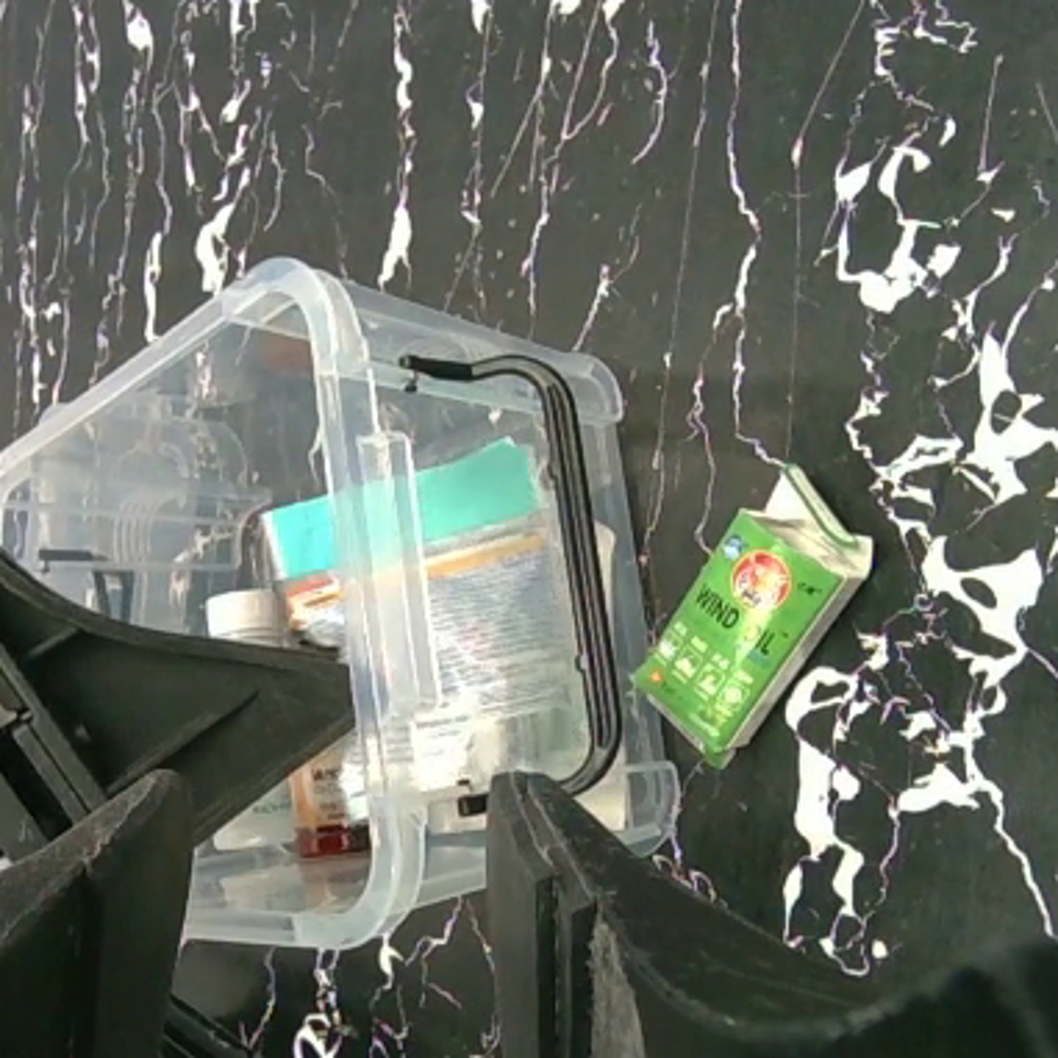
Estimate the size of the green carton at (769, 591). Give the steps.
Real size ~ 6.9 cm
Edge pixels: (674, 725), (827, 510)
Size in the image = sqrt((827 - 674)**2 + (725 - 510)**2) = 264 px
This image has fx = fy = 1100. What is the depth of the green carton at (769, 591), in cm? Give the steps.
Distance from the camera = focal length * real size / size in the image = 1100 * 6.9 / 264 = 28.8 cm
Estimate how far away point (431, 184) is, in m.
0.391
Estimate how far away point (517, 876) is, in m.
0.121
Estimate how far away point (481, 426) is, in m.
0.292
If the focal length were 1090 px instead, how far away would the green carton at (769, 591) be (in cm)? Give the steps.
Distance from the camera = focal length * real size / size in the image = 1090 * 6.9 / 264 = 28.5 cm
